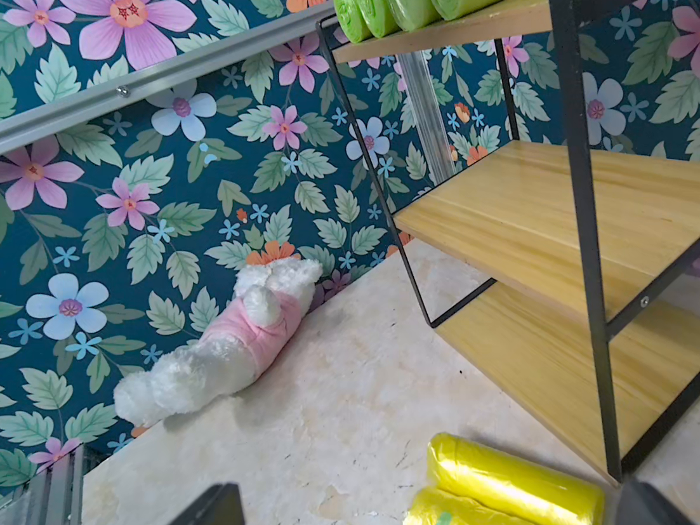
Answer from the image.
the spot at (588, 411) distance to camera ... 37.6 cm
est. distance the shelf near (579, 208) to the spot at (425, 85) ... 63.6 cm
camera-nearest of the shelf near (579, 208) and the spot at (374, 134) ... the shelf near (579, 208)
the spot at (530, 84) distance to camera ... 59.1 cm
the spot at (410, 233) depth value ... 45.3 cm
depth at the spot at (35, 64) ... 57.4 cm
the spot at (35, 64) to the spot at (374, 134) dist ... 47.1 cm
